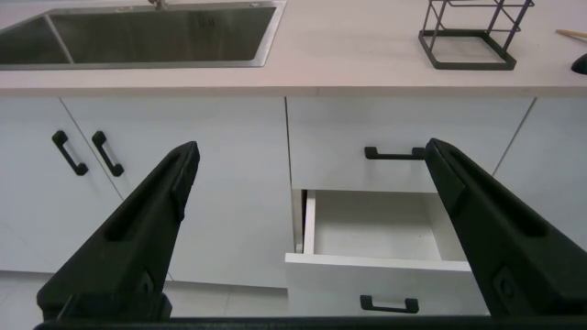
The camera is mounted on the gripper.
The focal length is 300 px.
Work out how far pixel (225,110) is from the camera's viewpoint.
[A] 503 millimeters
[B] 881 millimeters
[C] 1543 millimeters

A

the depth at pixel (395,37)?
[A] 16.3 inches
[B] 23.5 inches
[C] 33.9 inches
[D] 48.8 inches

B

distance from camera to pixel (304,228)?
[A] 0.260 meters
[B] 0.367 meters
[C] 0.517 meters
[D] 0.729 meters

D

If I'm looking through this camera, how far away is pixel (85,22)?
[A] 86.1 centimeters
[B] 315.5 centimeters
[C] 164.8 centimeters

A

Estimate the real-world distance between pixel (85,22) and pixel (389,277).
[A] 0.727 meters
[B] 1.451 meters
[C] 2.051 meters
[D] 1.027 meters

D

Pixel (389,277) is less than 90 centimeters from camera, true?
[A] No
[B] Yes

B

